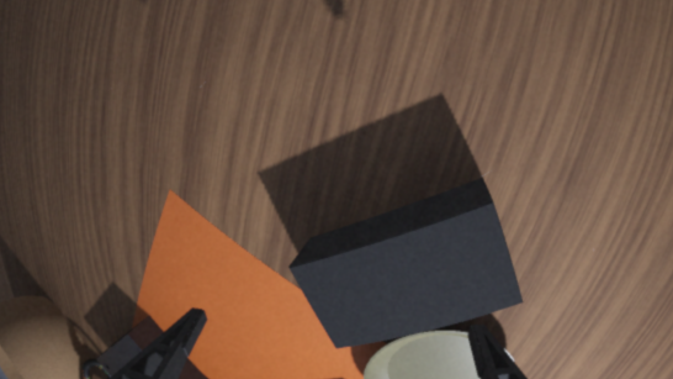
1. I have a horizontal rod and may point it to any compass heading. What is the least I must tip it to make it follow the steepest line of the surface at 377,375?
Approx. 41°
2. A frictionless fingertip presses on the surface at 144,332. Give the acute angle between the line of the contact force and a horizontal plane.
Approx. 0°
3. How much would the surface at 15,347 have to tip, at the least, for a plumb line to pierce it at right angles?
Approx. 89°
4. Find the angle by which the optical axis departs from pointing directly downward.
Approx. 24°
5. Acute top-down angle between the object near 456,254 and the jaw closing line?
Approx. 26°
